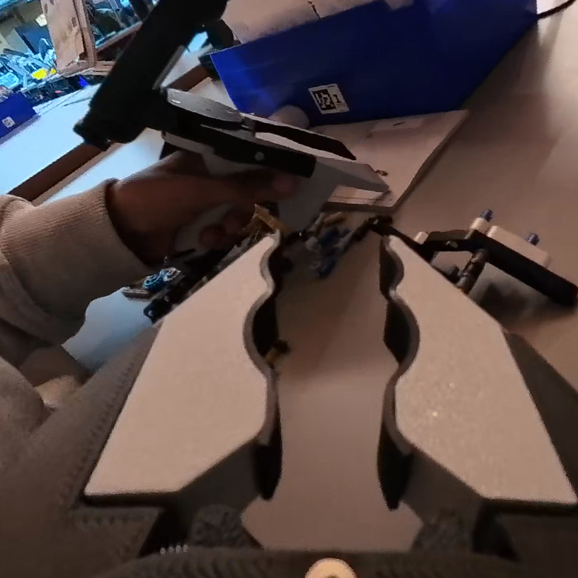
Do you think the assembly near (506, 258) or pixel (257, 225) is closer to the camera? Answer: The assembly near (506, 258).
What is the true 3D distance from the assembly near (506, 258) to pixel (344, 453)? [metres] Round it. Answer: Around 0.11 metres.
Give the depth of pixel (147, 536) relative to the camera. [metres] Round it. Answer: Around 0.06 metres.
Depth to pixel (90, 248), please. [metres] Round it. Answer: Around 0.31 metres.
